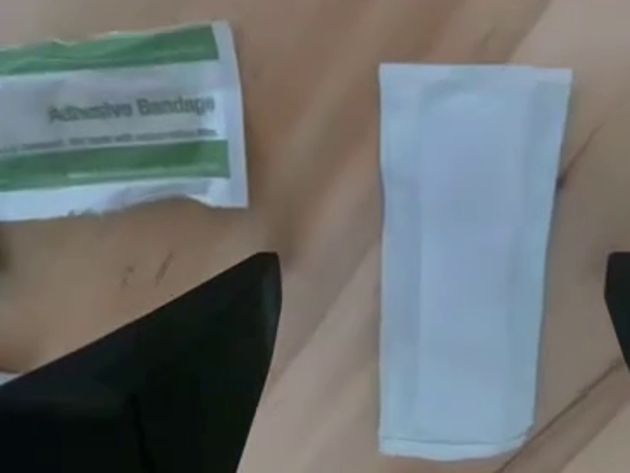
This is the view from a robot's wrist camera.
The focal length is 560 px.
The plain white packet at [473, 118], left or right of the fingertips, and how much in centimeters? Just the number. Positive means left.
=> -0.3
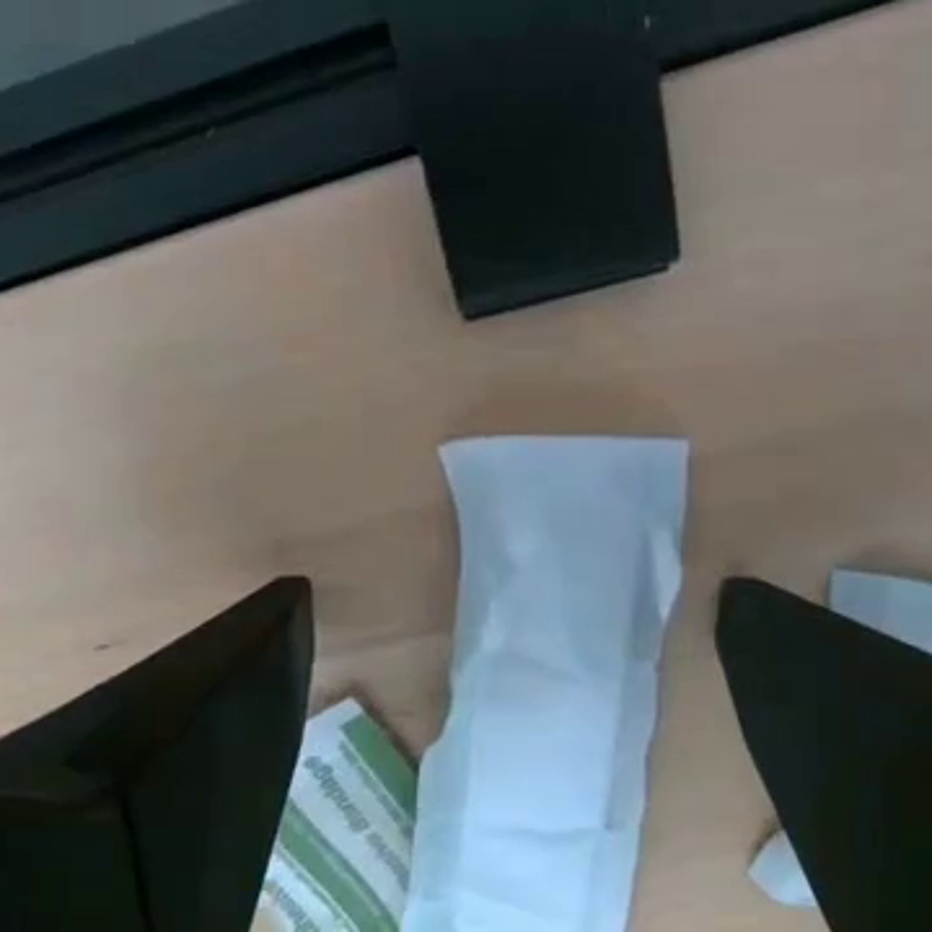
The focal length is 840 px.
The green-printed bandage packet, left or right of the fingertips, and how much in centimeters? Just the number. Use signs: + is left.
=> 2.8
